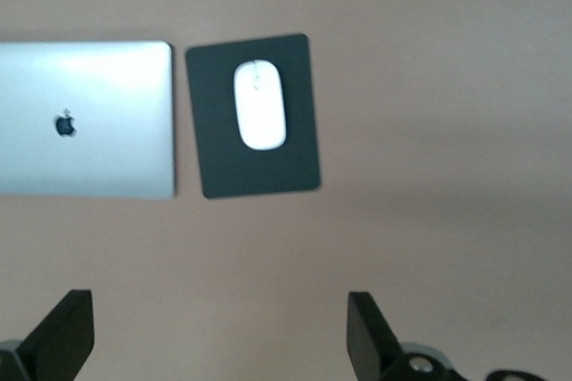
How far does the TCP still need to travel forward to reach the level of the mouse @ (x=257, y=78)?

40.2 cm from the fingertips.

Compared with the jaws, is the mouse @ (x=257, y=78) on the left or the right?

Right, I think.

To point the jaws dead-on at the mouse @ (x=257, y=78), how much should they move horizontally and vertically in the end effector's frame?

Shift 2.3 cm right and 11.9 cm up.

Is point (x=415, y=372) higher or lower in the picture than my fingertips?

In the picture, point (x=415, y=372) appears lower than the fingertips.

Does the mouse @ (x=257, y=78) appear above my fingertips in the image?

Yes.

